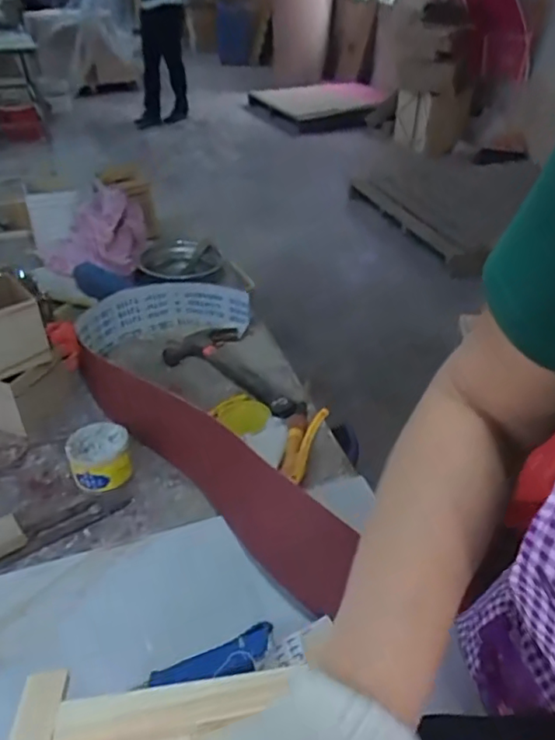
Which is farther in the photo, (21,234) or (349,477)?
(21,234)

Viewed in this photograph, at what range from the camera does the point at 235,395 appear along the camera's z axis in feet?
2.901

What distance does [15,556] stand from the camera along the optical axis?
2.189ft

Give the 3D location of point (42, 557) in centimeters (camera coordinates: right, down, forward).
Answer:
(-27.3, 21.8, 66.6)

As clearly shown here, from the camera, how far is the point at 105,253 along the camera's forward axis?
3.708ft

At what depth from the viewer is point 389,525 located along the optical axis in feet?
1.160

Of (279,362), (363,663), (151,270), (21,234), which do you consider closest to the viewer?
(363,663)

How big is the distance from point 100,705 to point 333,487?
16.76 inches

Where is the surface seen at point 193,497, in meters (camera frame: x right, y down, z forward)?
(-0.107, 0.163, 0.738)

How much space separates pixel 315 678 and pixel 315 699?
0.038 ft

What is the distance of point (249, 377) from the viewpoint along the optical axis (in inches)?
36.05

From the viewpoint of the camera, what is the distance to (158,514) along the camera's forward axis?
720mm

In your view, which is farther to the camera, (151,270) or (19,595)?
(151,270)

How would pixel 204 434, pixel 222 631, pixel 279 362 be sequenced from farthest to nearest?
pixel 279 362 > pixel 204 434 > pixel 222 631

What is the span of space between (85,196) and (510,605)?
1.123m

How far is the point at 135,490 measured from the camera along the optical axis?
0.753 m

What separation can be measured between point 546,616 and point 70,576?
1.679 ft

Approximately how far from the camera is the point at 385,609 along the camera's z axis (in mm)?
316

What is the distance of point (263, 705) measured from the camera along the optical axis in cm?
34.3

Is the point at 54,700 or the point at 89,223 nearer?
the point at 54,700

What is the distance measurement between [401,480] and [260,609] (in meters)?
0.313

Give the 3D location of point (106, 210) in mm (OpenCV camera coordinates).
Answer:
(-345, -323, 1160)

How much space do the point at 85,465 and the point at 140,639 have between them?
233mm
